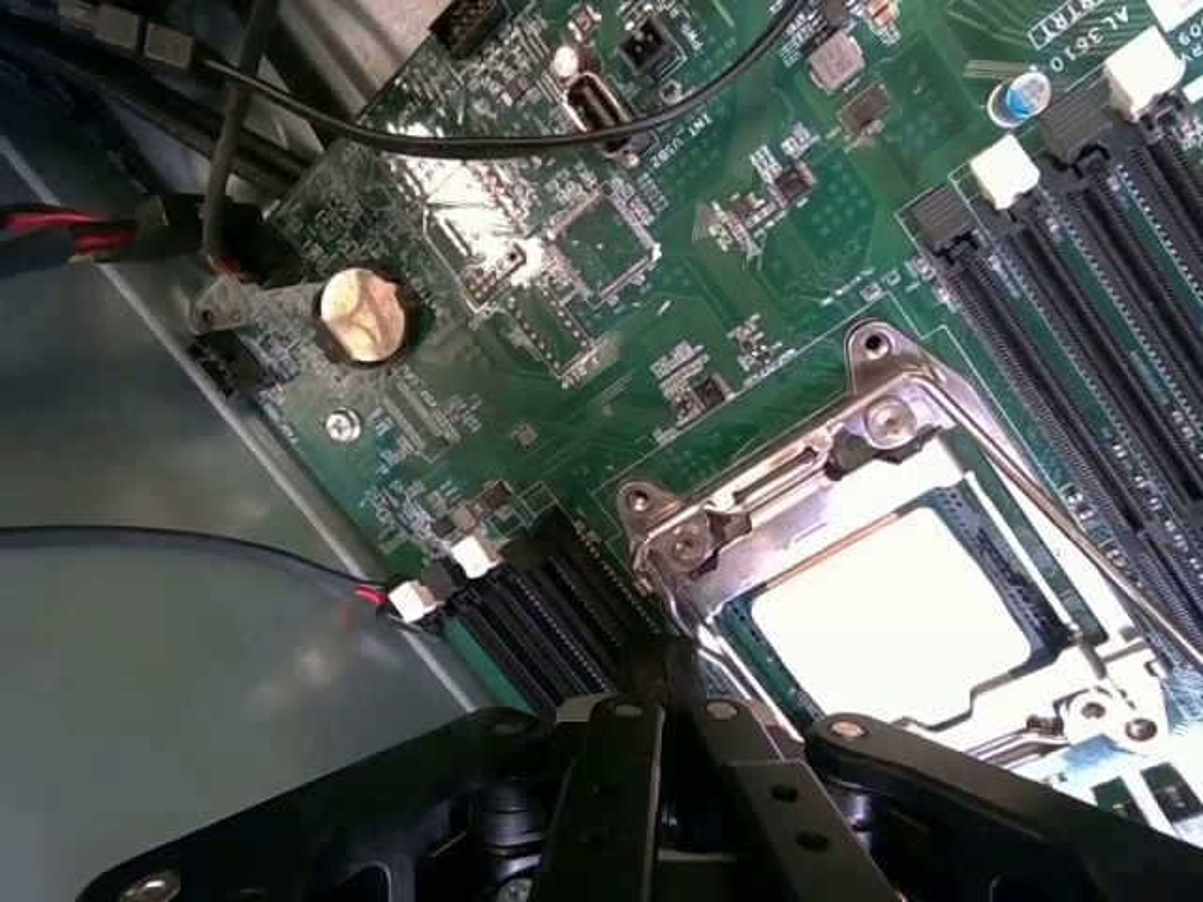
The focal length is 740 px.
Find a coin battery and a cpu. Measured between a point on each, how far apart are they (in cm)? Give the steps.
Coin battery: pixel (363, 316), depth ≈ 15.6 cm
Cpu: pixel (901, 611), depth ≈ 14.5 cm
Offset in the image plane ≈ 12.5 cm
Depth offset = 15.6 - 14.5 = 1.1 cm
Straight-line distance = √(offset in the image plane² + depth offset²) = √(12.5² + 1.1²) = 12.5 cm
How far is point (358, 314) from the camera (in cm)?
15.7
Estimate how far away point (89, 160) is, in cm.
17.4
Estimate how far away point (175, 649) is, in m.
0.13
